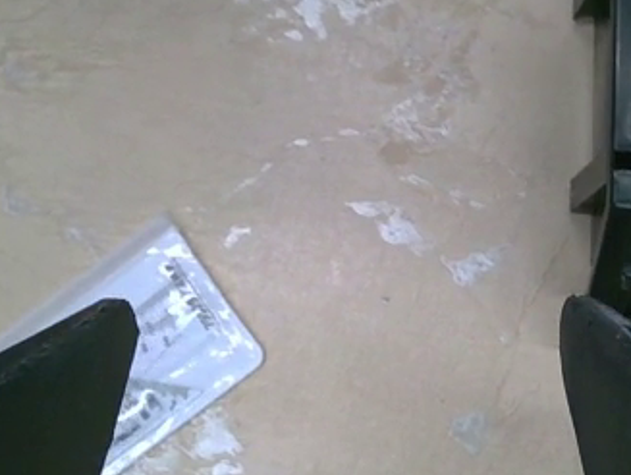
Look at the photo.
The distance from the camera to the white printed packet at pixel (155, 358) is 0.34 m.
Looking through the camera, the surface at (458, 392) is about 0.33 m away.
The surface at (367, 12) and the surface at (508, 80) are 0.07 m apart.
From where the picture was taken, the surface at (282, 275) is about 0.34 m away.
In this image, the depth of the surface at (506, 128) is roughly 0.34 m.
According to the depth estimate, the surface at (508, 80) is 0.34 m from the camera.
